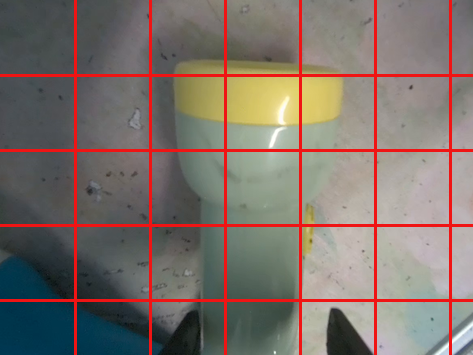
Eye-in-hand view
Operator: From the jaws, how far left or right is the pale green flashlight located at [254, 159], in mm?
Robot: left 2 mm
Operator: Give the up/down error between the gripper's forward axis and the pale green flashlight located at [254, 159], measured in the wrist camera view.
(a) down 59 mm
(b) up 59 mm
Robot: b
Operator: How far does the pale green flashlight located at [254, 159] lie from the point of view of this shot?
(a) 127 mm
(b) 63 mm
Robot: b
